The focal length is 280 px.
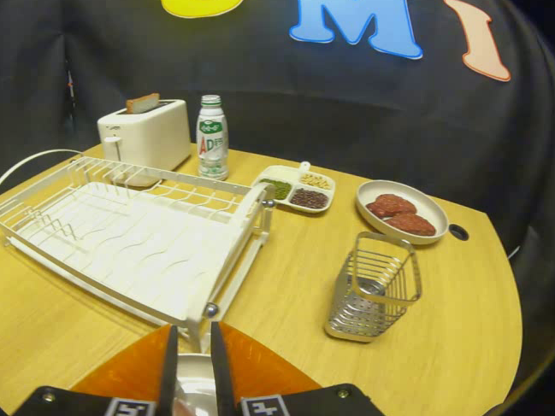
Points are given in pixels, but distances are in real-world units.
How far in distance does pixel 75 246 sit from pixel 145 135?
10.25 inches

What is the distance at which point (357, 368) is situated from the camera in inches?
9.55

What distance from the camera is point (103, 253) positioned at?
0.33 meters

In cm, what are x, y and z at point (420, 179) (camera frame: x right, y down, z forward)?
(42.1, -9.2, 73.3)

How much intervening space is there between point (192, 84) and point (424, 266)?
0.75m

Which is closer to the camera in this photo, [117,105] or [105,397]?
[105,397]

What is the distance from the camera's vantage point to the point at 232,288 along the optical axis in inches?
12.58

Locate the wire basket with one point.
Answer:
(374,287)

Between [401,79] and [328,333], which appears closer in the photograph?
[328,333]

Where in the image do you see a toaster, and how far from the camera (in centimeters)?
[145, 135], 45.2 centimeters

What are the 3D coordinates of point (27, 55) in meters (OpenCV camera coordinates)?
(-0.749, -0.617, 0.502)

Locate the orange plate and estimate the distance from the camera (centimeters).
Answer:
(137,368), 8.2 centimeters

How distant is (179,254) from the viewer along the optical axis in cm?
35.4

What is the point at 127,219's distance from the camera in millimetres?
401

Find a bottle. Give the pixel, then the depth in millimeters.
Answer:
(212, 137), 511 millimeters

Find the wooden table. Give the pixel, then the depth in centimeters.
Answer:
(0, 309), 20.1 centimeters

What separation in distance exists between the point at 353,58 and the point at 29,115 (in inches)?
40.19

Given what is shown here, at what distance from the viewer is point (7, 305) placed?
0.695 ft

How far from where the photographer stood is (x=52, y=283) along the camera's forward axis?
0.891 feet

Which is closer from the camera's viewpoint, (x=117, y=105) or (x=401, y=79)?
(x=401, y=79)

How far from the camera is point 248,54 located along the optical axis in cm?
63.1

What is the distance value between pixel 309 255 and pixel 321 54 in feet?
1.83

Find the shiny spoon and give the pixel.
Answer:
[186, 413]
